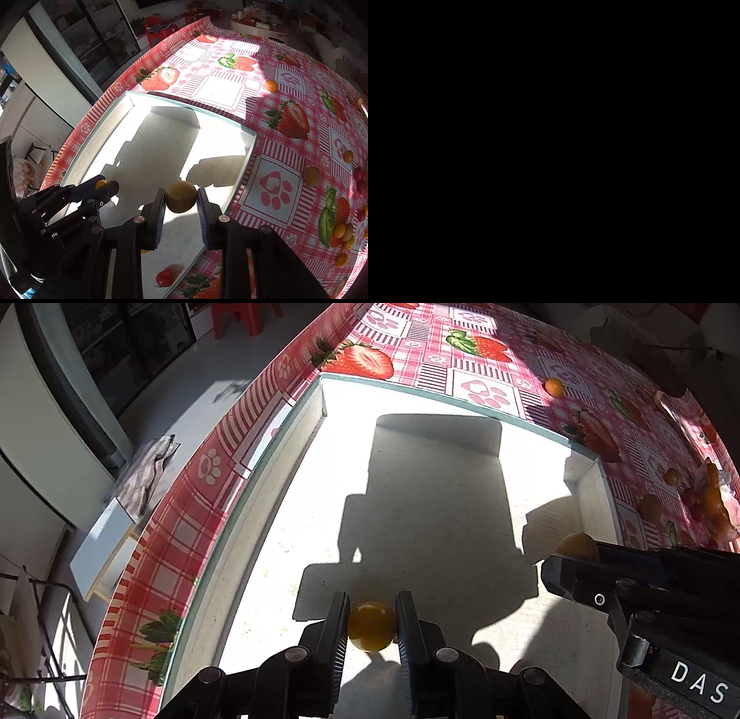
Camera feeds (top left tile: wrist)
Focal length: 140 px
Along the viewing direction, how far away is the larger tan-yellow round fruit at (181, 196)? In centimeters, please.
It's roughly 10.9 centimeters from the lens.
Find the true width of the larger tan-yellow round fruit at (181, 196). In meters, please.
Maybe 0.029 meters.
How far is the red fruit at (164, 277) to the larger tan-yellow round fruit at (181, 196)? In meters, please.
approx 0.096 meters
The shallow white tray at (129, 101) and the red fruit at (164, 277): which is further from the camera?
The shallow white tray is the more distant one.
